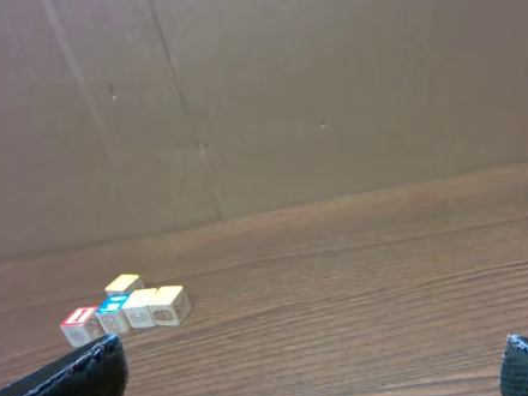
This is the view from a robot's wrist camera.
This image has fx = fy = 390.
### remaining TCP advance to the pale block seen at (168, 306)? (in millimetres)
259 mm.

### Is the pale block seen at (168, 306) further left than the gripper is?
Yes.

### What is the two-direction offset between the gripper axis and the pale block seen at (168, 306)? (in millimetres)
Left: 152 mm, down: 187 mm.

